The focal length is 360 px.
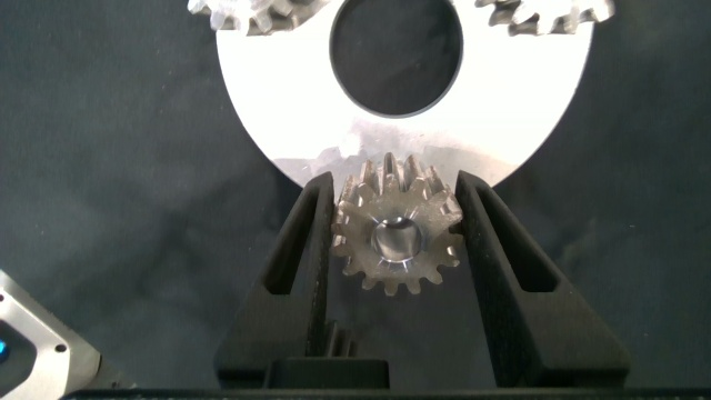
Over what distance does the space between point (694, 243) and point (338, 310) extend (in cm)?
17.3

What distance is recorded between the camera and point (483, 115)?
14.2 cm

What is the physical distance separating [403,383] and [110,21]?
236 mm

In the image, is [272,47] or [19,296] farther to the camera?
[19,296]

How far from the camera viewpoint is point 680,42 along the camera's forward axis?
13.0cm

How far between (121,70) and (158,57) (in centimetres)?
1.9

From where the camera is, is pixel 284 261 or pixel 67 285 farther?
pixel 67 285

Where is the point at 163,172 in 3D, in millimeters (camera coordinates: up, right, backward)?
(13, -95, -173)

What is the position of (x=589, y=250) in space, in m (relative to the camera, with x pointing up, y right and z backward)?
(-0.024, 0.108, -0.169)

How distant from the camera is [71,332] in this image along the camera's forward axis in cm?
29.9

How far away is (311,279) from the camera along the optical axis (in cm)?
7.9

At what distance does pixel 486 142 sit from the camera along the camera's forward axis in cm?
14.6

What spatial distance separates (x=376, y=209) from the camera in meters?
0.10

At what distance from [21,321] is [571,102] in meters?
0.40

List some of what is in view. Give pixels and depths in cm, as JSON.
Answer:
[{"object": "smaller gear", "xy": [397, 240], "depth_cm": 11.1}]

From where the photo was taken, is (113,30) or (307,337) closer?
(307,337)

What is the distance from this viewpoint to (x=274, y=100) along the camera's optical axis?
0.15 m

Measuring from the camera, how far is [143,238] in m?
0.19
